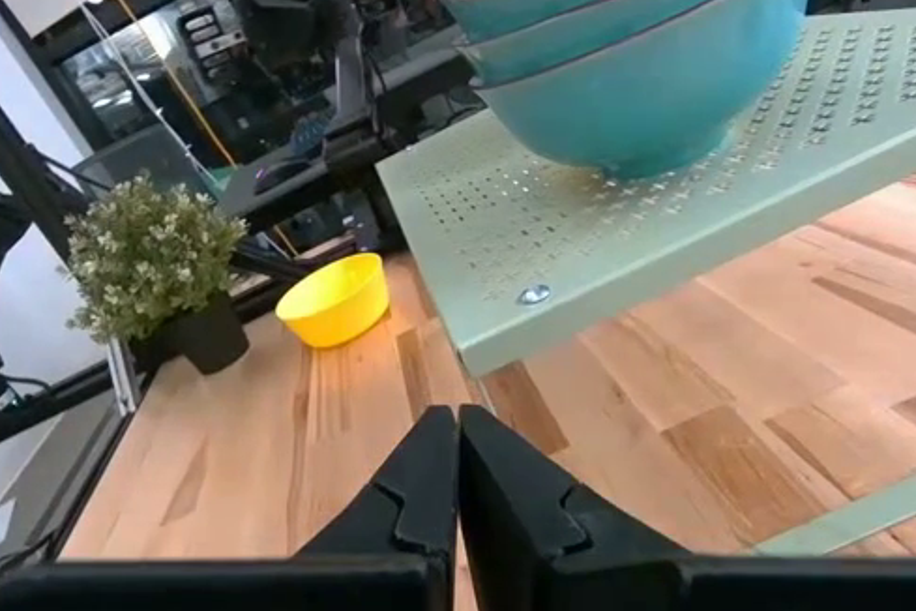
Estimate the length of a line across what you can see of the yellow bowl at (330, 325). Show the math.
True size ≈ 10.5 cm
Opposite edges: (289, 327), (384, 279)
Apparent size = √((384 − 289)² + (327 − 279)²) = 106 px
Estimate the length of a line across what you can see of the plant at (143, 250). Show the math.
True size ≈ 14.1 cm
Opposite edges: (112, 190), (176, 313)
Apparent size = √((176 − 112)² + (313 − 190)²) = 139 px
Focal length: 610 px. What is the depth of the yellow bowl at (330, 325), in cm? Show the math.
Depth = focal length × true size / apparent size = 610 × 10.5 / 106 = 60.4 cm
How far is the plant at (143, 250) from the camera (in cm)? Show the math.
Depth = focal length × true size / apparent size = 610 × 14.1 / 139 = 61.9 cm
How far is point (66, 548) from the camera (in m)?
0.51
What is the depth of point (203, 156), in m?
3.52
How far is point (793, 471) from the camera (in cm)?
27.0
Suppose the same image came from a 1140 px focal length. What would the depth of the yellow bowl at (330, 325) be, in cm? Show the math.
Depth = focal length × true size / apparent size = 1140 × 10.5 / 106 = 112.9 cm
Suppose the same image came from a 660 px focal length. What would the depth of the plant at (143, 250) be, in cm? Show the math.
Depth = focal length × true size / apparent size = 660 × 14.1 / 139 = 66.9 cm
